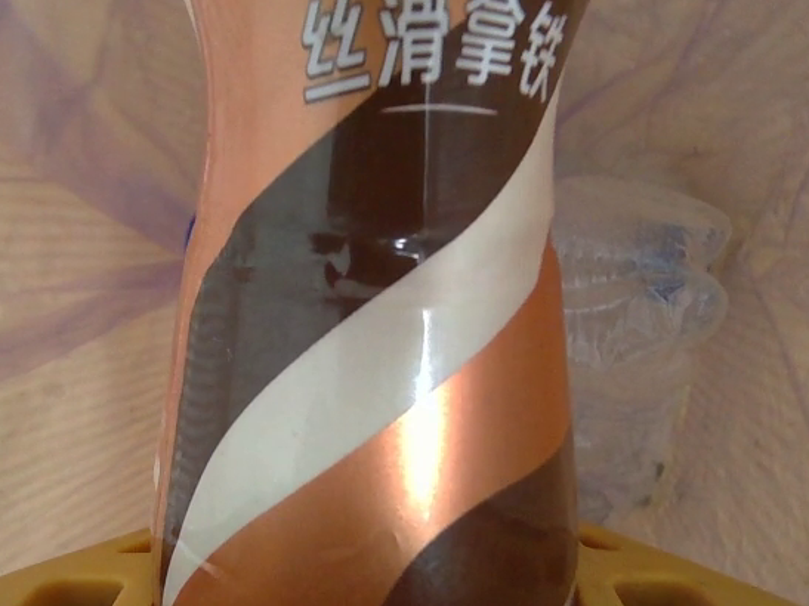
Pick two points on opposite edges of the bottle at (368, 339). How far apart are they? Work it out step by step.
Physical size ≈ 4.4 cm
Opposite edges: (178, 335), (565, 344)
Apparent size = sqrt((565 - 178)^2 + (344 - 335)^2) = 387 px
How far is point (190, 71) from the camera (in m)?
0.169
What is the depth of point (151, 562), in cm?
7.5
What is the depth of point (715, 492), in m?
0.194
